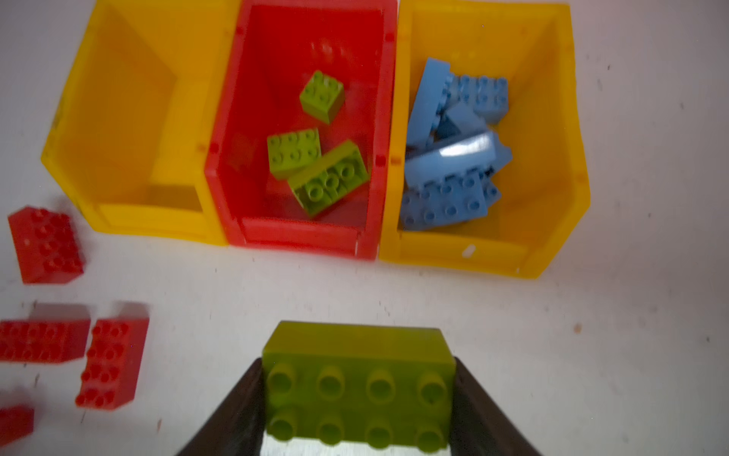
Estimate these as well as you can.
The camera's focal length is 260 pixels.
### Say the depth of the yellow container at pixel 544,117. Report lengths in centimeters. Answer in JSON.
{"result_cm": 19.0}

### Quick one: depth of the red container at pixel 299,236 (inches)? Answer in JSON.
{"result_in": 7.8}

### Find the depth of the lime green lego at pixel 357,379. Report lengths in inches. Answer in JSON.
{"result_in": 3.0}

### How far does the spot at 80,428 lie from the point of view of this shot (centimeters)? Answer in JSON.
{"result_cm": 21.9}

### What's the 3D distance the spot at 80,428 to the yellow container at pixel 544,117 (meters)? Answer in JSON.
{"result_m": 0.447}

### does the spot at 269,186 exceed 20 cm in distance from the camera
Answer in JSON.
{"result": true}

